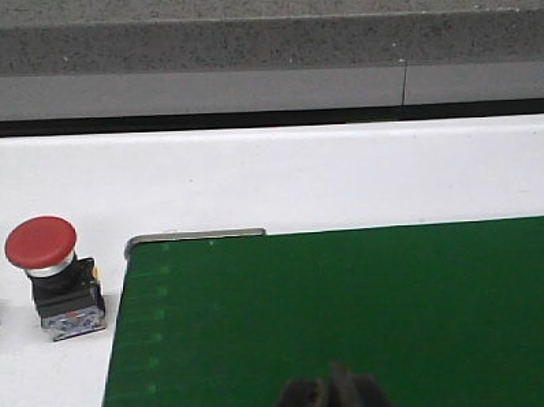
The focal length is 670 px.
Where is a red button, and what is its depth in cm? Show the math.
Pixel: (40, 242)
Endpoints: (6, 243), (74, 243)
Span in pixels = 74 - 6 = 68 px
True span ~ 3.7 cm
Distance from the camera = focal length * true span / span in pixels = 670 * 3.7 / 68 = 36.5 cm
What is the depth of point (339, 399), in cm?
11.0
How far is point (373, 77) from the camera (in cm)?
52.8
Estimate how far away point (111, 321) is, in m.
0.431
